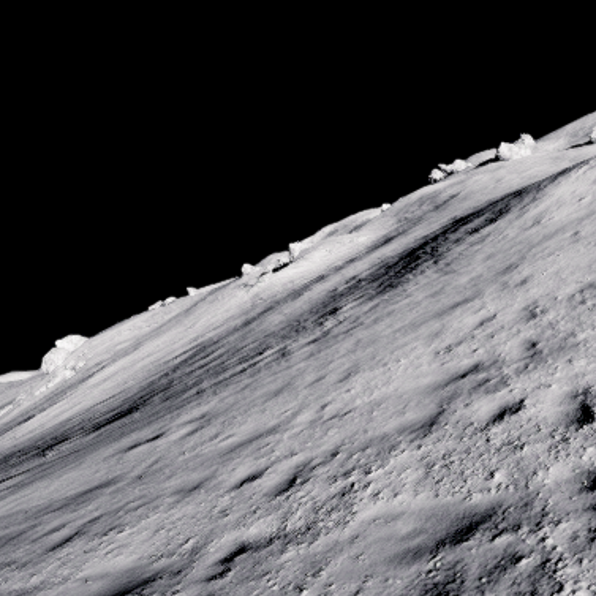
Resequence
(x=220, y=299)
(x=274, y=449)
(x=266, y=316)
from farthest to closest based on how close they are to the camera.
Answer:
1. (x=220, y=299)
2. (x=266, y=316)
3. (x=274, y=449)

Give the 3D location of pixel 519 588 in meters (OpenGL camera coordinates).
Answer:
(1.72, -2.25, -3.67)

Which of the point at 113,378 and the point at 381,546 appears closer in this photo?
the point at 381,546

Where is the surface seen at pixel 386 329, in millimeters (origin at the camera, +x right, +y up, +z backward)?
(2455, -882, -13491)

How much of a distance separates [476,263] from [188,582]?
12.9 meters

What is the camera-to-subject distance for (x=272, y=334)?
79.9 feet

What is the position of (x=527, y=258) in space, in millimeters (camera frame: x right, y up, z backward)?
(6486, 1093, -13559)

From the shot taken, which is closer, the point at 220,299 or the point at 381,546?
the point at 381,546

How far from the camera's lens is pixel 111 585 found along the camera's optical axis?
6527mm

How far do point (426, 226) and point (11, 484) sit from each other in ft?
100

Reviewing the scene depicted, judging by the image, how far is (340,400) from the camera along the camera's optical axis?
9878 millimetres

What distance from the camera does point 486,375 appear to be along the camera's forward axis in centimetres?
810

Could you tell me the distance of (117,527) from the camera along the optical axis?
8.34 metres

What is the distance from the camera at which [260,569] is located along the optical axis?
5502 mm

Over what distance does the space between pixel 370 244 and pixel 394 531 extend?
42.5 m

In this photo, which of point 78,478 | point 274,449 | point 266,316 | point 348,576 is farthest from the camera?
point 266,316

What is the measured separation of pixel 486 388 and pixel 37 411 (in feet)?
141

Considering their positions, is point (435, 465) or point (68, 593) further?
point (68, 593)

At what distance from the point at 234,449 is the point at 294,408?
154 cm

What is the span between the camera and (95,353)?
181ft

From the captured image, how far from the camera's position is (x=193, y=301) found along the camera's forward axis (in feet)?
198

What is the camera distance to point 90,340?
60224mm

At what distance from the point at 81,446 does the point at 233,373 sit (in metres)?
5.79
